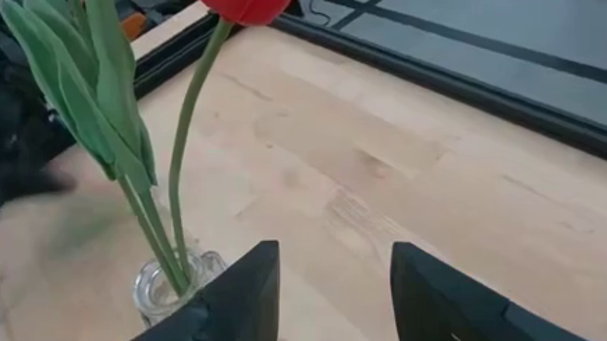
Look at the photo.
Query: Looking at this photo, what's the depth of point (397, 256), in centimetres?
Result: From the viewpoint of this photo, point (397, 256) is 10.0 centimetres away.
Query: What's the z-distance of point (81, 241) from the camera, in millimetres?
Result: The range from the camera to point (81, 241) is 490 millimetres.
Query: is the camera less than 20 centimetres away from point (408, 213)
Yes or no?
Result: no
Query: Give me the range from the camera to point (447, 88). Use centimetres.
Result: Point (447, 88) lies at roughly 48.8 centimetres from the camera.
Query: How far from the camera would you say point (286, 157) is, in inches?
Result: Looking through the camera, point (286, 157) is about 19.4 inches away.
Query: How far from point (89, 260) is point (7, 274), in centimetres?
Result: The 3D distance between point (7, 274) and point (89, 260) comes to 10.4 centimetres.
